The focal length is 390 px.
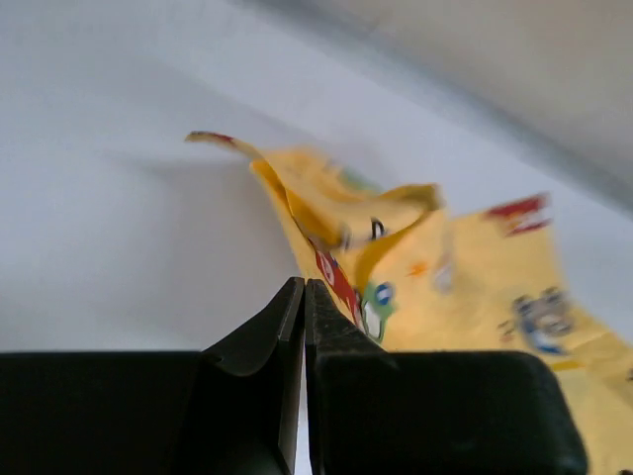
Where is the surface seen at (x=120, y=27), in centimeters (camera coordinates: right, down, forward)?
(-16.2, -17.5, 31.1)

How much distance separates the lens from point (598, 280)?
0.488 meters

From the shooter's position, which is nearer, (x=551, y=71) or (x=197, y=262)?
(x=197, y=262)

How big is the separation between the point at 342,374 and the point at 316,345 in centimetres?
5.0

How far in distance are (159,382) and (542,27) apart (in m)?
0.426

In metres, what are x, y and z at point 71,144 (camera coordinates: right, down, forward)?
(-0.193, -0.077, 0.299)

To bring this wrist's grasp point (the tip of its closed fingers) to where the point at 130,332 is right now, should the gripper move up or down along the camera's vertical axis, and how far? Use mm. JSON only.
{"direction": "down", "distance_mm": 57}

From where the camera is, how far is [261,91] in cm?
34.8

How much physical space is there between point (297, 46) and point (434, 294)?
268 mm

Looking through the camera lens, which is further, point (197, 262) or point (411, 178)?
point (411, 178)

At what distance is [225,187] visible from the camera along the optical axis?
33.7 cm

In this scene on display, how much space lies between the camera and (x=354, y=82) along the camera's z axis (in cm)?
37.8

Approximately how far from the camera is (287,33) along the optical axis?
35.6 cm

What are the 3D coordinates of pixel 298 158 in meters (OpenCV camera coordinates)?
(-0.018, -0.073, 0.337)

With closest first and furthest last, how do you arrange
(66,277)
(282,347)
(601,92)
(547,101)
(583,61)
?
(282,347) < (66,277) < (583,61) < (601,92) < (547,101)

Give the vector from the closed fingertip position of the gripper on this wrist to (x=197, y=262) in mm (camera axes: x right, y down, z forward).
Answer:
(-98, 0, 180)

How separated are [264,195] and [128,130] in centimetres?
12.2

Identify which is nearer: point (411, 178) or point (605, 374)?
point (411, 178)

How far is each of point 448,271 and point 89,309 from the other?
1.063 feet

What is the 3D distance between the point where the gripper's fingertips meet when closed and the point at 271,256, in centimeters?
20.4

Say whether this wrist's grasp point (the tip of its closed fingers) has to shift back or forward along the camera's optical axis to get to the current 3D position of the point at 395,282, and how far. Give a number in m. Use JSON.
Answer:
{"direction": "forward", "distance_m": 0.187}

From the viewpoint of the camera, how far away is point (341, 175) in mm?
356

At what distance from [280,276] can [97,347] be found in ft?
0.518

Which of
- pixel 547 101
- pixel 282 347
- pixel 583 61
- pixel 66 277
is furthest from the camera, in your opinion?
pixel 547 101

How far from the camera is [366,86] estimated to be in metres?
0.382

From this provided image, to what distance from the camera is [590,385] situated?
431mm

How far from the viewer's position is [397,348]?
13.34 inches
